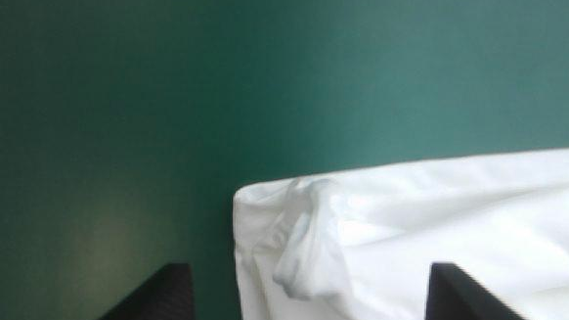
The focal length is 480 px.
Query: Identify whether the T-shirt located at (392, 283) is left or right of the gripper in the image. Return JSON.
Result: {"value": "right"}
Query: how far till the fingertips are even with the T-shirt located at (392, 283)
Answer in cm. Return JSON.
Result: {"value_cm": 10.3}
